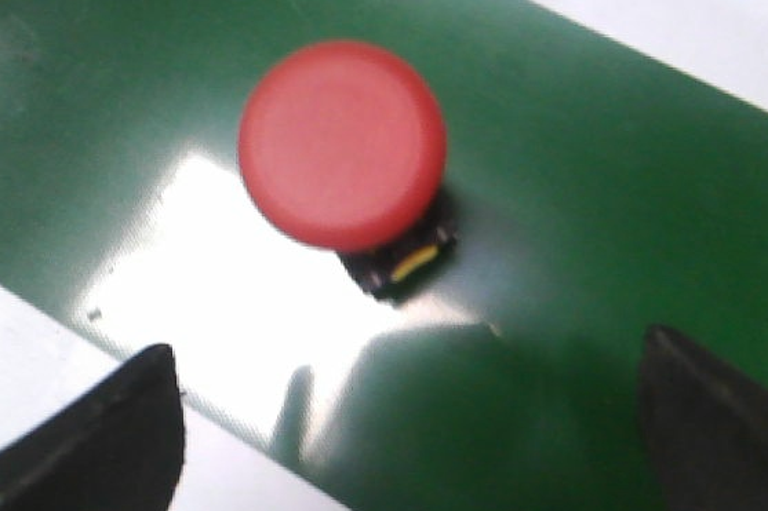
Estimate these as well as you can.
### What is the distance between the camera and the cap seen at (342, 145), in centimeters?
11.6 cm

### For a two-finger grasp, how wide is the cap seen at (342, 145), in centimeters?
3.7 cm

